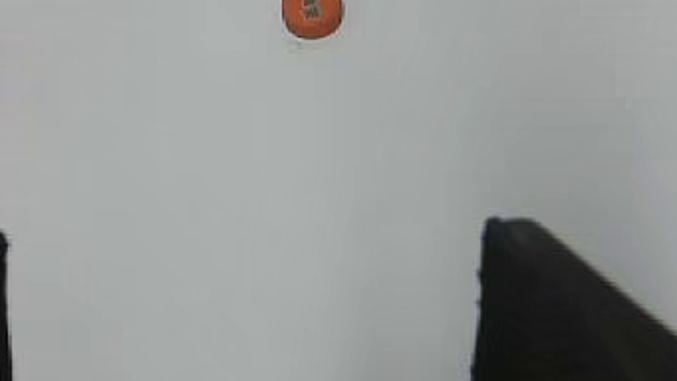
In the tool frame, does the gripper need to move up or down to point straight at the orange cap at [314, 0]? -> Down.
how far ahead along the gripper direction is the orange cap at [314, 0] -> Roughly 33.5 centimetres.
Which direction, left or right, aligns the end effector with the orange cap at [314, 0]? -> Right.
